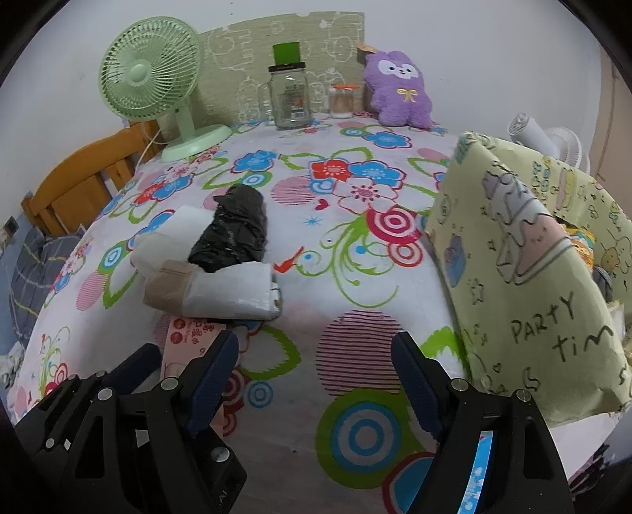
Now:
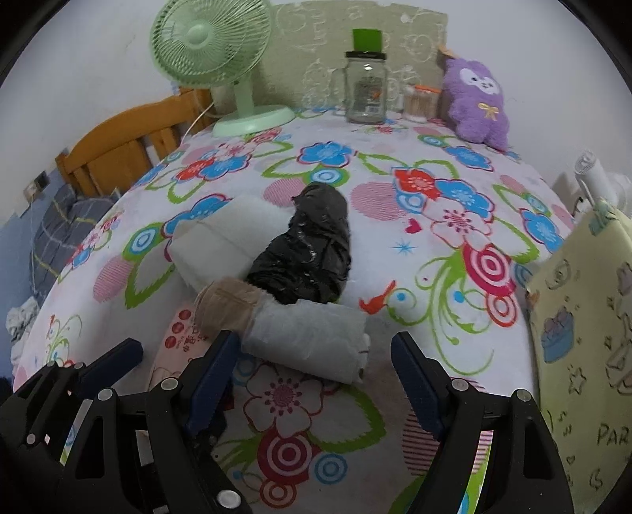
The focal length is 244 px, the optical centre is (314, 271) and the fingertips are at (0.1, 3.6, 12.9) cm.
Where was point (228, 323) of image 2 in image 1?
[171, 291]
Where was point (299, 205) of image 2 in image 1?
[218, 201]
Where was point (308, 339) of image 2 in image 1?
[229, 289]
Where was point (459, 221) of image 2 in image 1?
[366, 193]
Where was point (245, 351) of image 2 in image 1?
[186, 310]
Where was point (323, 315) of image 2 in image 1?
[239, 270]
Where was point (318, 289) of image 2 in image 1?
[237, 258]
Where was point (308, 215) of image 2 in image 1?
[225, 207]
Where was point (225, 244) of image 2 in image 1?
[172, 242]
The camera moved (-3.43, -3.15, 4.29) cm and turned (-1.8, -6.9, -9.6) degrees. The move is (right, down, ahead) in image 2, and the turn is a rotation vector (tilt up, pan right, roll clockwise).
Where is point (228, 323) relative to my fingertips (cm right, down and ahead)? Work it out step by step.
Match in image 1: (171, 291)
Lens distortion: large, but it has little effect on this depth
Corrected for the turn = (171, 291) rotated by (1.8, 6.9, 9.6) degrees = (207, 262)
Parallax in y = 262 - 323 = -61 px
Pixels from centre = 262 - 271 = -9 px
Depth = (focal length * move down - pixels from centre * move ahead) / parallax = (244 * (-3.15) - (-9) * 4.29) / (-61) = (-768.6 - (-38.61)) / (-61) = -729.99 / (-61) = 12.0 cm
Right of the camera ≈ -4.5 cm
Down from the camera ≈ 2.7 cm
Offset = (right, down, depth) - fingertips = (-4.5, 2.7, 12.0) - (0.1, 3.6, 12.9) = (-4.6, -0.9, -0.9) cm
Would the fingertips close on that exact spot? maybe
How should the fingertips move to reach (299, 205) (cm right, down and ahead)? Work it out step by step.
Match in image 1: (218, 201)
Lens distortion: too large to triangulate
Depth by eye ≈ 14.9 cm
Right of the camera = (x - centre x) * depth / focal length = (299 - 314) * 14.9 / 244 = -0.9 cm
Down from the camera = (y - centre y) * depth / focal length = (205 - 271) * 14.9 / 244 = -4.0 cm
Offset = (right, down, depth) - fingertips = (-0.9, -4.0, 14.9) - (0.1, 3.6, 12.9) = (-1.0, -7.6, 2.0) cm
Would the fingertips close on that exact spot? no
